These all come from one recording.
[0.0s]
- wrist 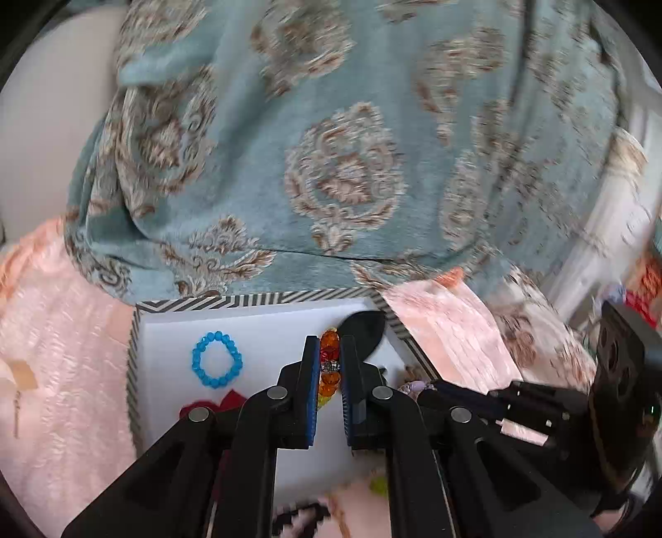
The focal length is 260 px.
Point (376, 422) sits 2.8 inches from the camera.
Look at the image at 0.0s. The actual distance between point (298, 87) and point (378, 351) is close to 16.3 inches.
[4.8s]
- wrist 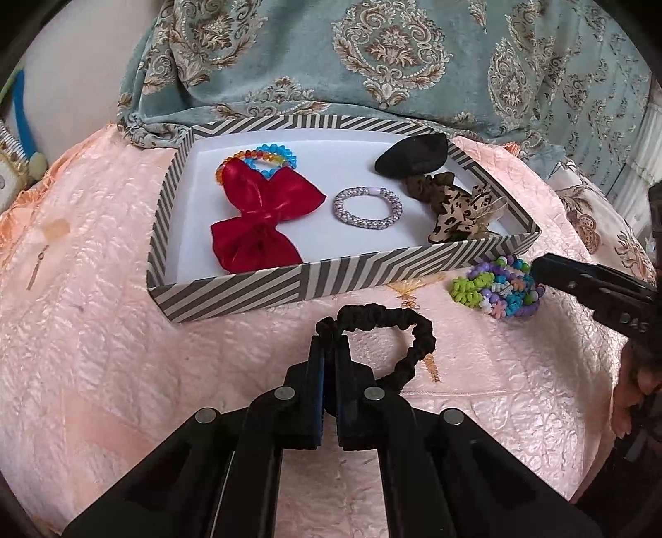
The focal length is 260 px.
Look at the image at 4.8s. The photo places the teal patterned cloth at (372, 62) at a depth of 12.0 inches.
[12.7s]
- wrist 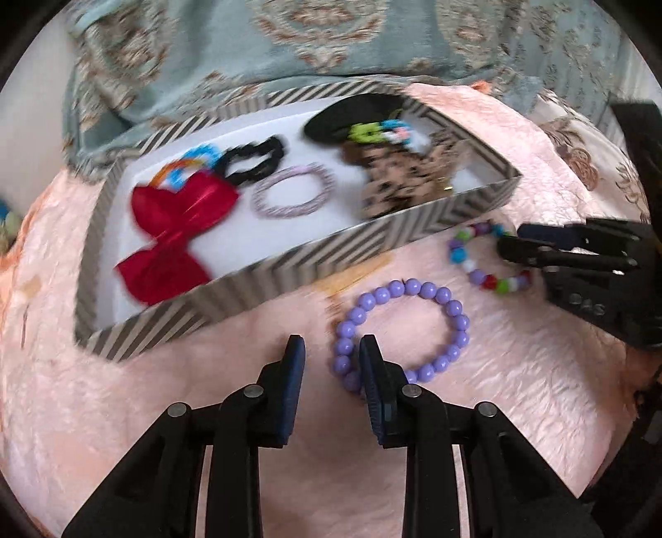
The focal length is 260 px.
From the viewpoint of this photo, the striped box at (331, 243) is 4.5 inches away.
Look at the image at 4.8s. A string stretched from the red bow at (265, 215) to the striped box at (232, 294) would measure 2.6 inches.
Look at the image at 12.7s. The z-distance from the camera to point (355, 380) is 4.3 inches.
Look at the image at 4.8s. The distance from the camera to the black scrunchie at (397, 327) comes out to 5.7 inches.
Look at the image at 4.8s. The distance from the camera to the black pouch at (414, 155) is 9.5 inches.
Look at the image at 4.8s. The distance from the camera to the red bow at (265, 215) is 6.4 inches.
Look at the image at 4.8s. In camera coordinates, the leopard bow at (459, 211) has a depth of 6.8 inches.
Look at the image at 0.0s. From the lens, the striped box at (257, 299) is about 11.7 inches away.
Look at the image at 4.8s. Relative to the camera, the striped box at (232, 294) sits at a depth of 4.7 inches.
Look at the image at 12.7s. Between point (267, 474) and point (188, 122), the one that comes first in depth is point (267, 474).
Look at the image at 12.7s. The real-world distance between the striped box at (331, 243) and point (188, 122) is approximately 9.2 inches.
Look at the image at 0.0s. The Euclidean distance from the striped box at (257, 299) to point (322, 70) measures 14.5 inches.
